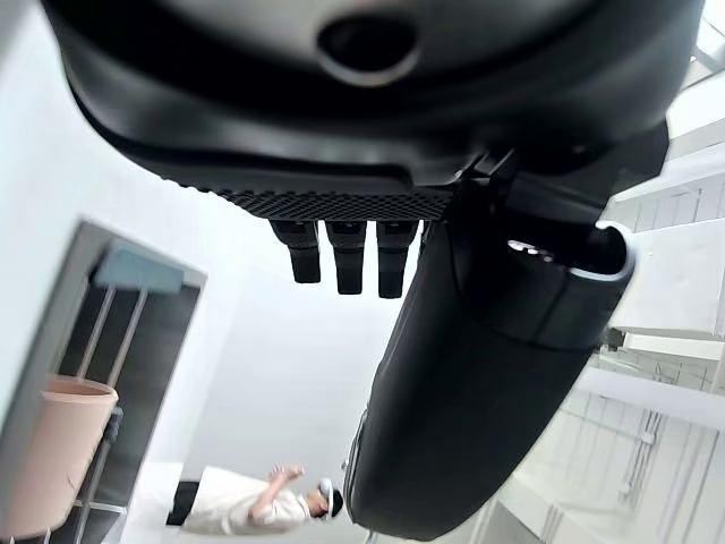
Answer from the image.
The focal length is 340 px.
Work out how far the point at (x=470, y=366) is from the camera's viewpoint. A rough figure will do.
62 mm.
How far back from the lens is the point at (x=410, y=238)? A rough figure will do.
141 mm.
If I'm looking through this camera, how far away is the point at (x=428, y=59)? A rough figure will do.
43 mm.
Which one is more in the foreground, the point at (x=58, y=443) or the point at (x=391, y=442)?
The point at (x=391, y=442).
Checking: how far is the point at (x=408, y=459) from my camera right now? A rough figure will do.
77 mm.
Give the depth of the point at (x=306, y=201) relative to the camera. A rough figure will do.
84 mm.
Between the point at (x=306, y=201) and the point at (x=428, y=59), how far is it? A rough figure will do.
48 mm.
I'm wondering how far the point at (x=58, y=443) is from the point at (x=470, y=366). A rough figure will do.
334 mm.
